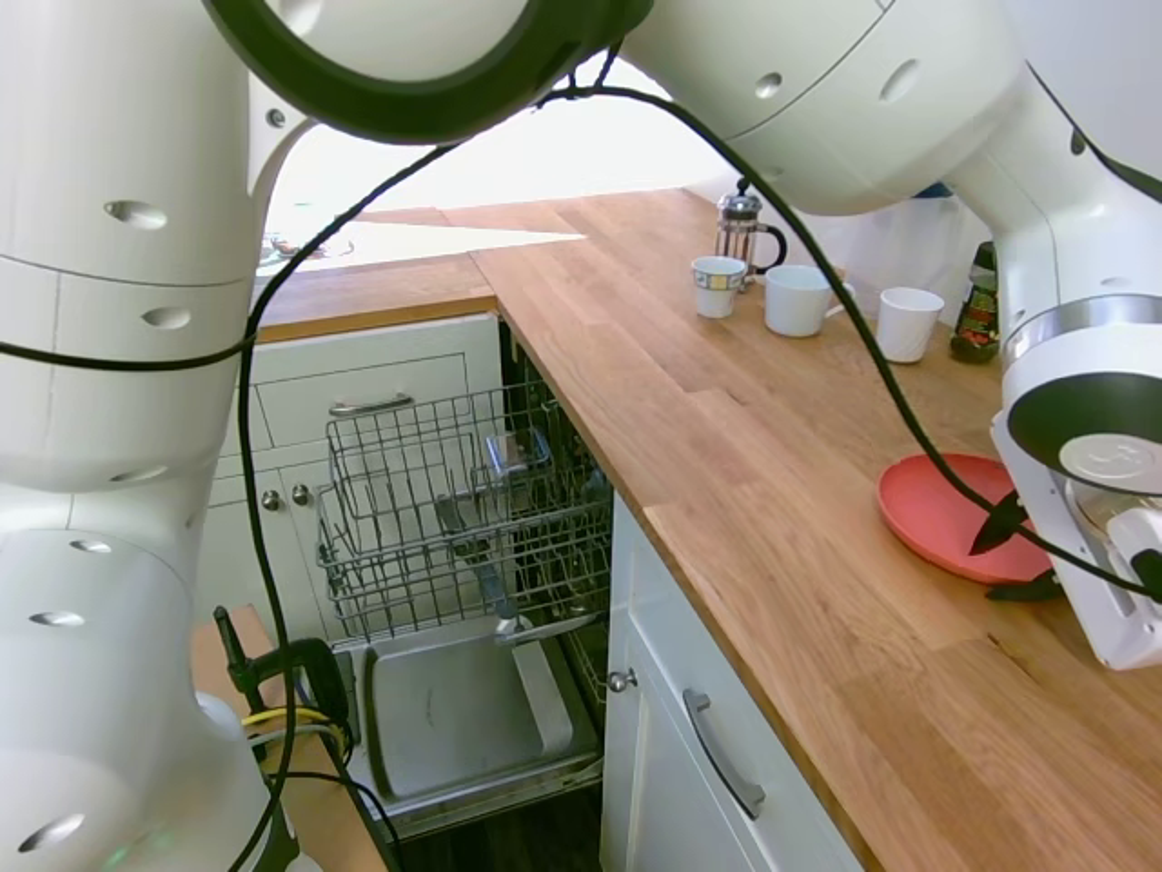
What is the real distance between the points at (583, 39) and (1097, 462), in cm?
34.0
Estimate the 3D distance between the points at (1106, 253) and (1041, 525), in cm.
23.2
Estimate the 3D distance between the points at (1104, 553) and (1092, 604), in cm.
3.8
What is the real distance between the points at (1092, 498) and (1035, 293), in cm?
15.0
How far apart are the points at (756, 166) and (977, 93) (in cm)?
7.6
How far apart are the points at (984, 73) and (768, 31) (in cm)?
7.6
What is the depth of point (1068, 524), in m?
0.492
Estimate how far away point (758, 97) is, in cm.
24.3
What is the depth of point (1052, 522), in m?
0.507
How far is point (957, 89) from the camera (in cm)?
23.3
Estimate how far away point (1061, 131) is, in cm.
35.0
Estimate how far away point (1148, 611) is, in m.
0.426
